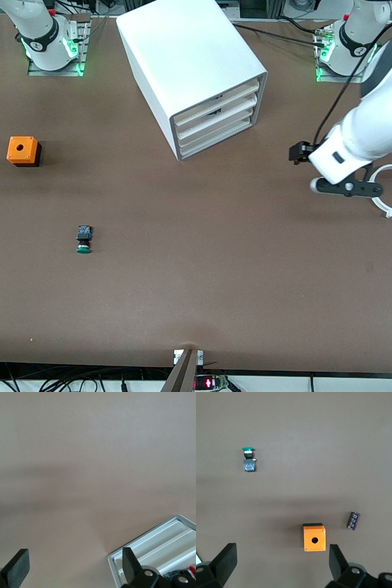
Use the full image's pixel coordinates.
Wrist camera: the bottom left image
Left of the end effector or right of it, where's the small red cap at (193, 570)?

From the hand's current position, the small red cap at (193, 570) is to the right.

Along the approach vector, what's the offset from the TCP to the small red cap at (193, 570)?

In the gripper's forward direction, the gap from the tips to the small red cap at (193, 570) measures 20.6 centimeters.

